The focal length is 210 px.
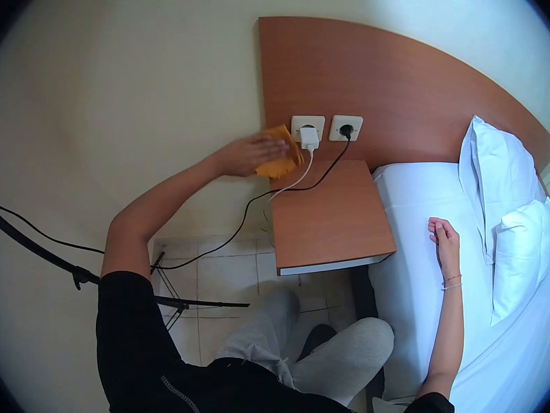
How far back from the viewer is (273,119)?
45.2cm

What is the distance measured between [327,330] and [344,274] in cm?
25.7

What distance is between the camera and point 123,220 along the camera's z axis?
0.961 feet

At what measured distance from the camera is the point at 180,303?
76.4 cm

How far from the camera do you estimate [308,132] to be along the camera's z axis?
0.459 metres

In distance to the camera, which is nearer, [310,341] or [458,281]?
[458,281]

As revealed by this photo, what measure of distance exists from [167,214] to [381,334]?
1.739ft

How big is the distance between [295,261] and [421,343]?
373 millimetres

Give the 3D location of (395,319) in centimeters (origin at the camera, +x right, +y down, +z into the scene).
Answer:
(29.3, 27.4, 40.1)

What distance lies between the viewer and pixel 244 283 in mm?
920

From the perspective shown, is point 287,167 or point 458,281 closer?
point 458,281

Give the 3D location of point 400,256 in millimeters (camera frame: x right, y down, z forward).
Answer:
(303, 119, 433)

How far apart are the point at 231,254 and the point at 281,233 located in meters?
0.582

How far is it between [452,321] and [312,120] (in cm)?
58.9

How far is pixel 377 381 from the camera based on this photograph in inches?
15.95

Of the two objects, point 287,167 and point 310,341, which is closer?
point 287,167

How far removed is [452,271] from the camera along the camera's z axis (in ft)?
1.129

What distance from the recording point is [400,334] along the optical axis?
36.9cm

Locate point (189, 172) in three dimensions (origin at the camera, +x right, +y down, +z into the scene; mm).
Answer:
(-190, -77, 440)

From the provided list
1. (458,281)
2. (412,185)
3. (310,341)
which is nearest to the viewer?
(458,281)

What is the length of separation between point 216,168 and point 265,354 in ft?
1.671

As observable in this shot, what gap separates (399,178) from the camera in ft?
1.763

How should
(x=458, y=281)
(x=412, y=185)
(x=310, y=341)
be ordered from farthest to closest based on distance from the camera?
1. (x=310, y=341)
2. (x=412, y=185)
3. (x=458, y=281)
